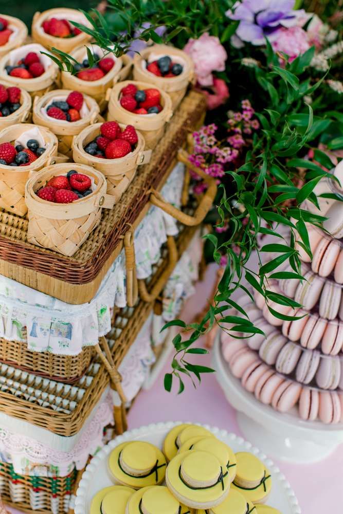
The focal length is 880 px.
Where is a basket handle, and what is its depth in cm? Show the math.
Position in the image: (202, 204)
Edges: (177, 219), (201, 170)
Size in pixels = sqrt((201 - 177)^2 + (219 - 170)^2) = 55 px
True size ≈ 6.6 cm
Distance from the camera = focal length * true size / size in pixels = 880 * 6.6 / 55 = 105.6 cm
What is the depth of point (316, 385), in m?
1.023
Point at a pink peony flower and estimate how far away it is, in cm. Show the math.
Position in the image: (206, 57)
Edges: (203, 34), (211, 85)
Size in pixels = sqrt((211 - 203)^2 + (85 - 34)^2) = 52 px
True size ≈ 6.7 cm
Distance from the camera = focal length * true size / size in pixels = 880 * 6.7 / 52 = 113.4 cm
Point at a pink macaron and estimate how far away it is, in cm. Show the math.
Position in the image: (307, 366)
Edges: (301, 383), (313, 351)
Size in pixels = sqrt((313 - 301)^2 + (383 - 351)^2) = 34 px
True size ≈ 3.9 cm
Distance from the camera = focal length * true size / size in pixels = 880 * 3.9 / 34 = 100.9 cm
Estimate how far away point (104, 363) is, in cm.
100.8
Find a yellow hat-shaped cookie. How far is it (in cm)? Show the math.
Position in the image: (197, 479)
Edges: (168, 463), (226, 494)
Size in pixels = sqrt((226 - 168)^2 + (494 - 463)^2) = 66 px
True size ≈ 6.4 cm
Distance from the camera = focal length * true size / size in pixels = 880 * 6.4 / 66 = 85.3 cm
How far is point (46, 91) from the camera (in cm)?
103.3
